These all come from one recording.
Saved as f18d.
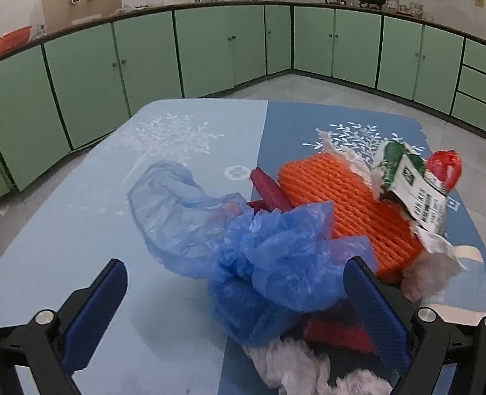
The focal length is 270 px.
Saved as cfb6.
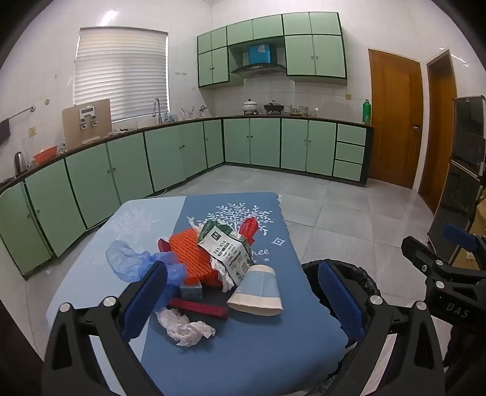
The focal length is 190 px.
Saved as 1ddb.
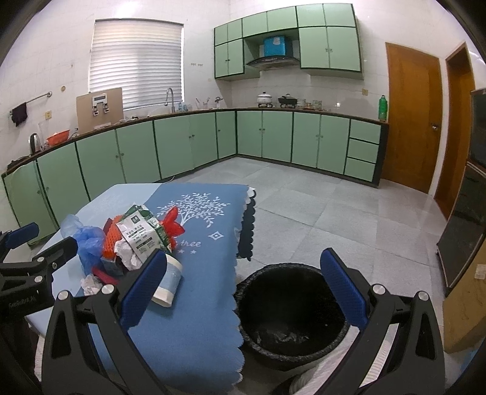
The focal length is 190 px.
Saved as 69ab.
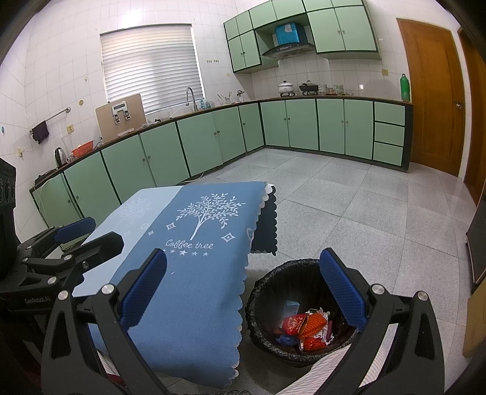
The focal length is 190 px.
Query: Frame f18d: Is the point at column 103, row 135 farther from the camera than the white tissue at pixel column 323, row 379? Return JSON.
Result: {"estimate": true}
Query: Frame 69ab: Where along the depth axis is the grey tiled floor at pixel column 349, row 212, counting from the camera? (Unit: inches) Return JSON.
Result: {"estimate_in": 45.3}
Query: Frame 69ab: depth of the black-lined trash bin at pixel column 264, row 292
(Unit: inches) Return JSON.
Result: {"estimate_in": 19.8}
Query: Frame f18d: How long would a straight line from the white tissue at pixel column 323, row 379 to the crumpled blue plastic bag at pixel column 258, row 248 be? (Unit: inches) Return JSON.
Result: {"estimate_in": 3.8}
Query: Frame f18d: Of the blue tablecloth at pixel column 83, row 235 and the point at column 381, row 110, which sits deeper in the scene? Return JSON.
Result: {"estimate": "point at column 381, row 110"}
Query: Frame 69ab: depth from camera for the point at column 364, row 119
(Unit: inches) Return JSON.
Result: {"estimate_in": 61.7}
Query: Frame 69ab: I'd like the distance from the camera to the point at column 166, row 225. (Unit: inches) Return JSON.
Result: {"estimate_in": 19.5}
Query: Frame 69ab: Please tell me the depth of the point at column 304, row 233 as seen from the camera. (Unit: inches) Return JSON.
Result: {"estimate_in": 42.6}
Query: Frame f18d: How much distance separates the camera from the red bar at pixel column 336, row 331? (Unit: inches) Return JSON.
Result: {"estimate_in": 5.7}
